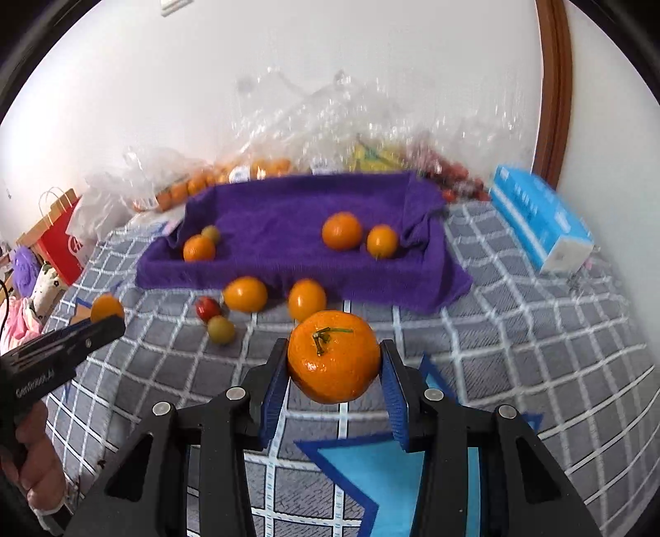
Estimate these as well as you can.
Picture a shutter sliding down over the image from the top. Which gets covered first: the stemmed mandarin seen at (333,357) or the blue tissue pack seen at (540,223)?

The blue tissue pack.

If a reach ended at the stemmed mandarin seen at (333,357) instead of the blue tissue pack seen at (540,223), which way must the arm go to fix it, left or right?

Right.

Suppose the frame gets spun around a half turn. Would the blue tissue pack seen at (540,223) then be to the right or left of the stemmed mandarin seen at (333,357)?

Left.

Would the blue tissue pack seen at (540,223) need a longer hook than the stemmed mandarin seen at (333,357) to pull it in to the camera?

Yes.

